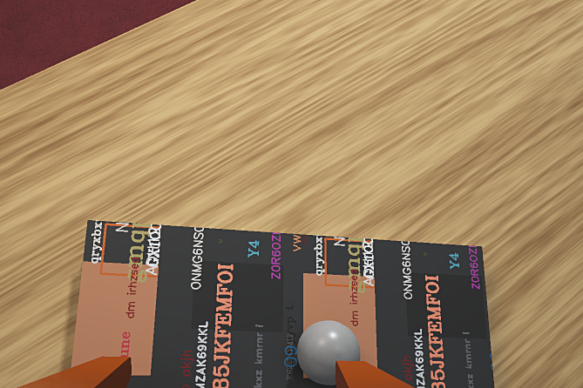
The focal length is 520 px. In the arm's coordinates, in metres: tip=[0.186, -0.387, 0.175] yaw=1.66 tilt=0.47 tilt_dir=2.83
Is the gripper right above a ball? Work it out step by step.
Ball: pixel (326, 350)
Going straight down, the gripper lands at: (199, 366)
Gap right in the image ≈ 0.058 m
Gap up in the image ≈ 0.009 m
Image right, in the arm's axes = (cos(yaw), sin(yaw)) = (cos(1.66), sin(1.66)) = (-0.089, 0.996)
Image up, in the arm's axes = (-sin(yaw), cos(yaw)) = (-0.996, -0.089)
Move = gap right * image right + gap up * image up = 0.058 * (-0.089, 0.996) + 0.009 * (-0.996, -0.089) = (-0.014, 0.057) m
New position = tip + move = (0.186, -0.387) + (-0.014, 0.057) = (0.172, -0.330) m
Length of the move = sqrt((-0.014)^2 + 0.057^2) = 0.059 m
Lined up (within 0.02 m)? 0.059 >= 0.02, so no
